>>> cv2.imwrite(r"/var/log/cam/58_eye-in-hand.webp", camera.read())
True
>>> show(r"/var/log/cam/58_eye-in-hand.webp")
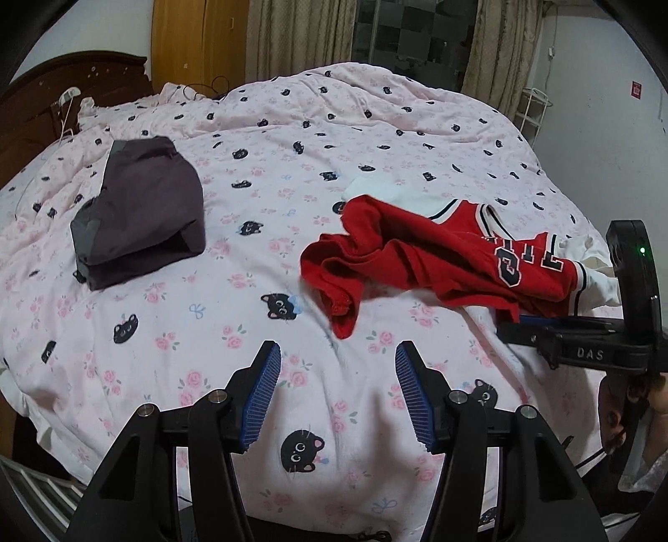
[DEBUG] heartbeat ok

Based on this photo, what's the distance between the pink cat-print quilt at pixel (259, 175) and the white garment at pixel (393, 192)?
8.5 inches
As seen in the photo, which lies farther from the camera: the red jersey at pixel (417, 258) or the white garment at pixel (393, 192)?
the white garment
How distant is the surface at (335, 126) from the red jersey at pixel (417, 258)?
24.2 inches
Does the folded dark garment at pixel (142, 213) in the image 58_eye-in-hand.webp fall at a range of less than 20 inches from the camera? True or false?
true
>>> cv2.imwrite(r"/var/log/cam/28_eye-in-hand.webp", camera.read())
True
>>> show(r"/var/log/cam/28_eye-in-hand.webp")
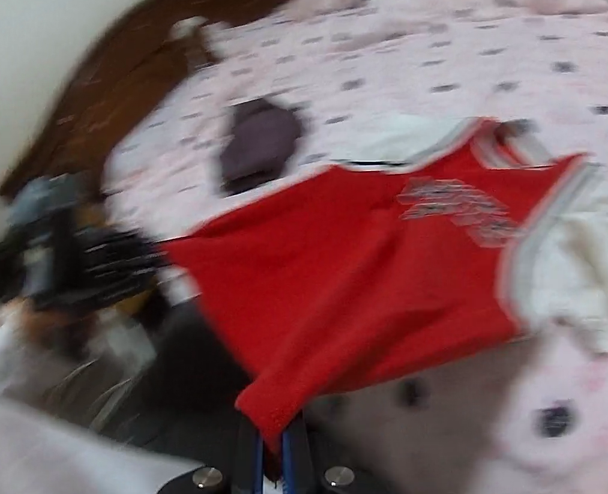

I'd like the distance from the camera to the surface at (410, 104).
23.7 inches
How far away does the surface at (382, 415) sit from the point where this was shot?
12.4 inches
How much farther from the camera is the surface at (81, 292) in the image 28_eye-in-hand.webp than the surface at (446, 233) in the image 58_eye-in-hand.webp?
3.4 inches
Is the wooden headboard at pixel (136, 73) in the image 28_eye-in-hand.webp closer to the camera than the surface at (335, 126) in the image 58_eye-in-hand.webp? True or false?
false
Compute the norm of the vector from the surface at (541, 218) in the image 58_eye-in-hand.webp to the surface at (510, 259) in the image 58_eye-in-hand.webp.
14.3 inches
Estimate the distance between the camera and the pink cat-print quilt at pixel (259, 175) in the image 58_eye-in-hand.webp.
15.0 inches
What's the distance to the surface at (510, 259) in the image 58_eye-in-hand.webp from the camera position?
8.0 inches
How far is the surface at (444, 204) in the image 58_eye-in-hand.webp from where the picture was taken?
13.5 inches
